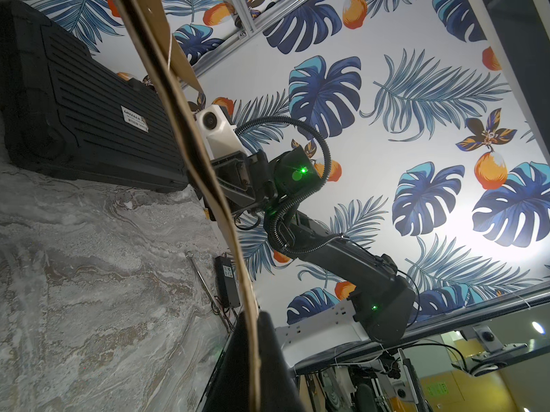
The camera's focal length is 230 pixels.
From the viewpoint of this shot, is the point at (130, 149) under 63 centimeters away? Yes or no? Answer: Yes.
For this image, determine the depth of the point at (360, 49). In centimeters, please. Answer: 70.3 centimeters.
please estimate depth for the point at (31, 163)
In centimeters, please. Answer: It's about 30.0 centimeters away.
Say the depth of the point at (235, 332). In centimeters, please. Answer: Depth: 8.3 centimeters.
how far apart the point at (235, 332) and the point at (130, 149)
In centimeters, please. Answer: Somewhere around 47.8 centimeters.
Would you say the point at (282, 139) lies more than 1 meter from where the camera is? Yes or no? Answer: No.
